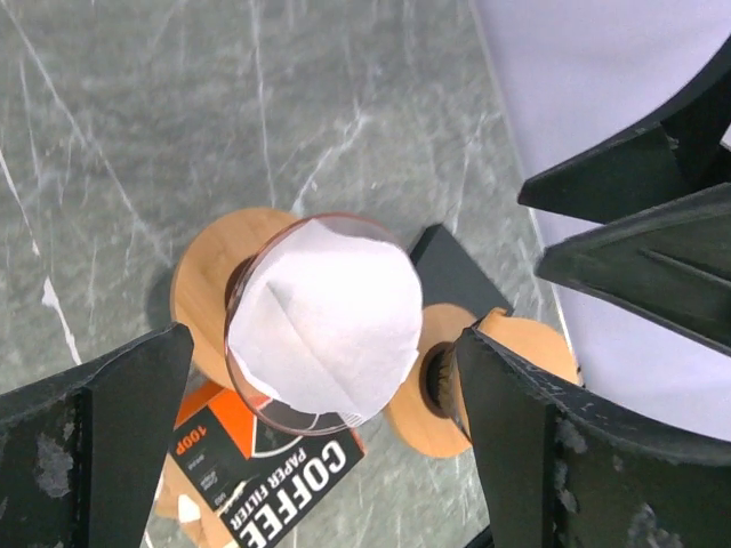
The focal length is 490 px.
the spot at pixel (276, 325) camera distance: 231 mm.
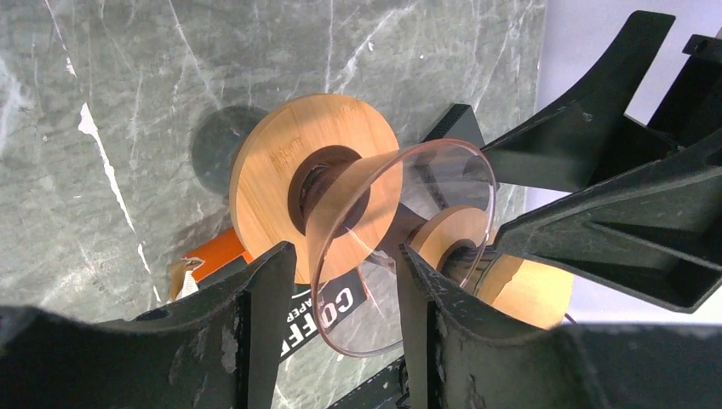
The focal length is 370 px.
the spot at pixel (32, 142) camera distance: 244 mm.
